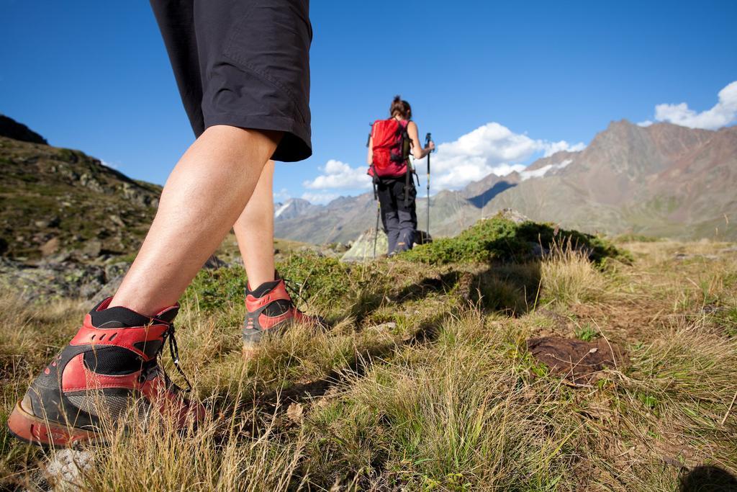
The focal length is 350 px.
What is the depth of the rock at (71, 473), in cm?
110.5
